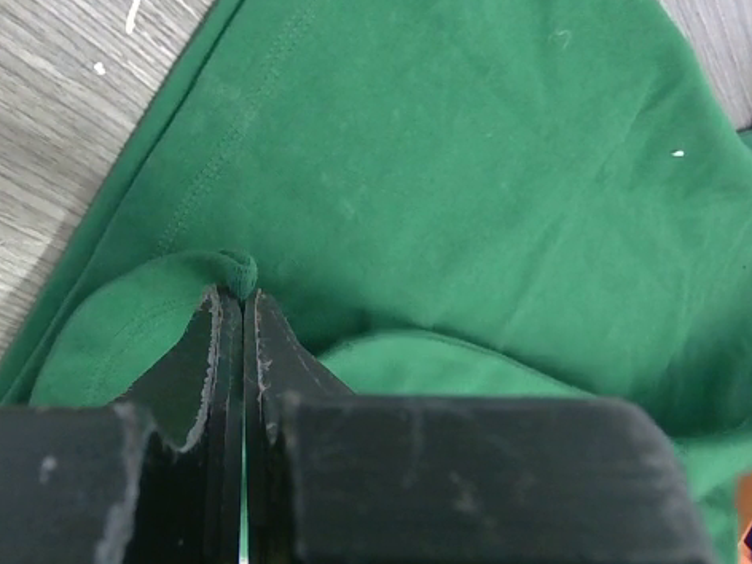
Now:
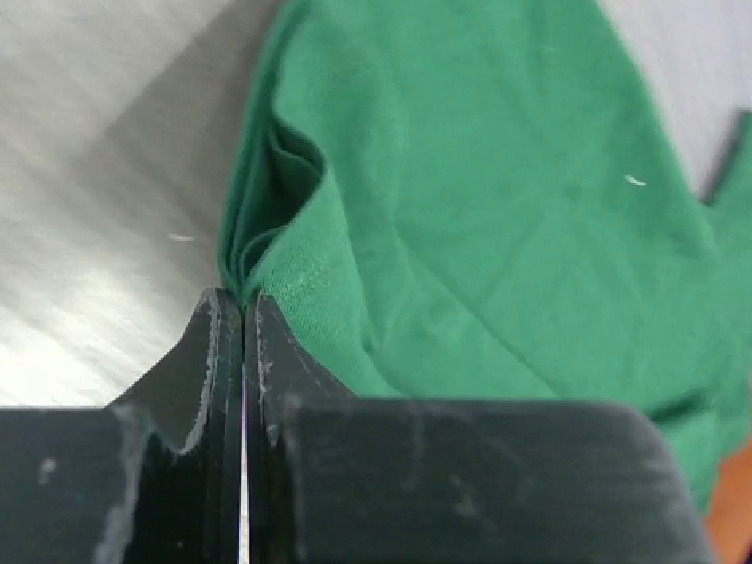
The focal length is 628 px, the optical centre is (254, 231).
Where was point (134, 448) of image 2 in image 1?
on the gripper
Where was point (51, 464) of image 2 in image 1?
on the gripper
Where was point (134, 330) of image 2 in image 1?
out of view
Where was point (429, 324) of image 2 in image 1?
hidden
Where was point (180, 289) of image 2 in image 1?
out of view
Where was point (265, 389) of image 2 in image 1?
on the gripper
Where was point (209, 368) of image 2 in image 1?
on the gripper
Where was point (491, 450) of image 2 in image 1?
on the gripper
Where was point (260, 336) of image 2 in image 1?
on the gripper
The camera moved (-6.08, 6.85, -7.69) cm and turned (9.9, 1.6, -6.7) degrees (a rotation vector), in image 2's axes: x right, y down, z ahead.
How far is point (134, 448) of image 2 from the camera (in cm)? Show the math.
Same point in image 1: it moves with the camera, so can't triangulate
Depth ≈ 3.6 cm
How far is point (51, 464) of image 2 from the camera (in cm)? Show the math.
Same point in image 1: it moves with the camera, so can't triangulate
Depth ≈ 3.2 cm
